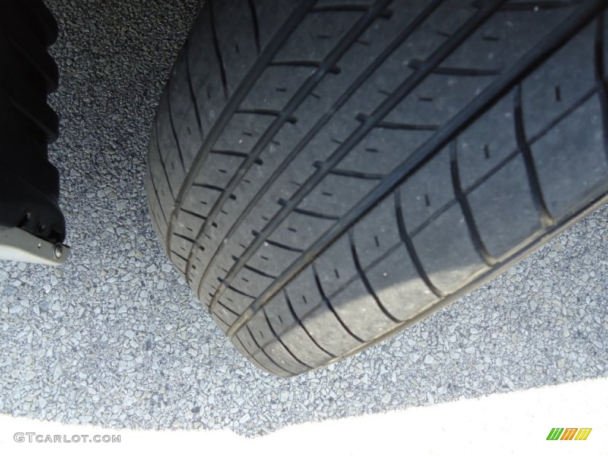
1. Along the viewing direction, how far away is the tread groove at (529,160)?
about 23.9 centimeters
